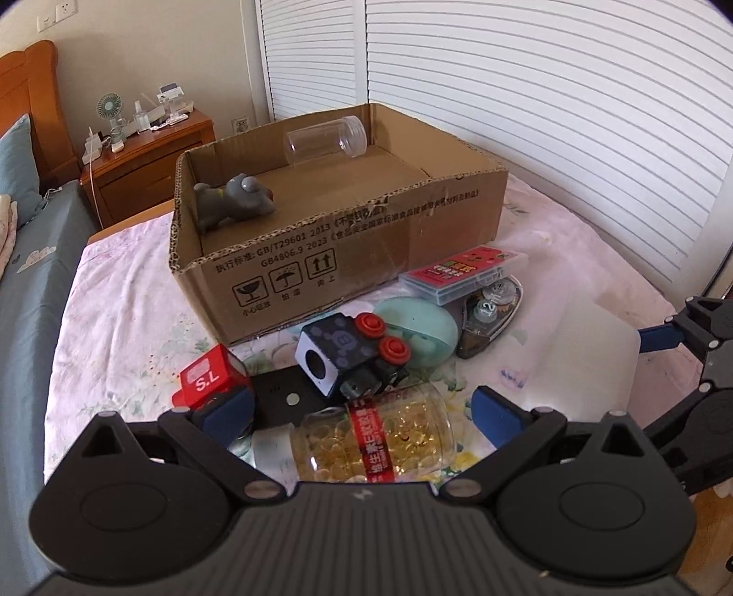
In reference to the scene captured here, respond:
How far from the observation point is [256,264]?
0.633 feet

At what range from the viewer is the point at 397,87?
627 mm

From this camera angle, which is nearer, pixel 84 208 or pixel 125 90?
pixel 84 208

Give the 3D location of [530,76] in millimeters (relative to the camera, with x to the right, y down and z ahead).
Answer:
(254, -350, 384)

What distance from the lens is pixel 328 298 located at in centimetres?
24.2

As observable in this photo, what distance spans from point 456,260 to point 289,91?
1.187 metres

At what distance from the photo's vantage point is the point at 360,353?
18.1 cm

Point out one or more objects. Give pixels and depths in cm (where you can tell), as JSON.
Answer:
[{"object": "blue sheet", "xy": [23, 321]}, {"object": "cardboard box", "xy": [348, 239], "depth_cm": 21.4}, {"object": "louvred white wardrobe", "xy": [550, 115], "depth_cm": 39.8}, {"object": "teal egg case", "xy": [422, 330], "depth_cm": 20.7}, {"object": "grey toy animal", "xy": [234, 200], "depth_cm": 27.6}, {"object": "clear empty jar", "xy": [325, 142]}]

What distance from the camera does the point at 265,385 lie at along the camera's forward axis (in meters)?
0.201

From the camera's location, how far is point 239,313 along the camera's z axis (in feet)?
0.695

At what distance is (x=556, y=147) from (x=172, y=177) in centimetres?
106.8

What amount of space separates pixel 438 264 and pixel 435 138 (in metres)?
0.143

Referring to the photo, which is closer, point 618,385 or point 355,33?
point 618,385

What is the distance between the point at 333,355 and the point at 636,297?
0.275 metres

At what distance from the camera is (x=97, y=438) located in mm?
65

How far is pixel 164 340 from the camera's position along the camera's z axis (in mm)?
238

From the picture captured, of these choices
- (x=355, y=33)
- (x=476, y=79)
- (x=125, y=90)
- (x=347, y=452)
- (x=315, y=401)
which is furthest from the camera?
(x=125, y=90)

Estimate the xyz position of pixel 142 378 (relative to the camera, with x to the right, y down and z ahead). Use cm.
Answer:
(-16.3, 5.2, 21.1)
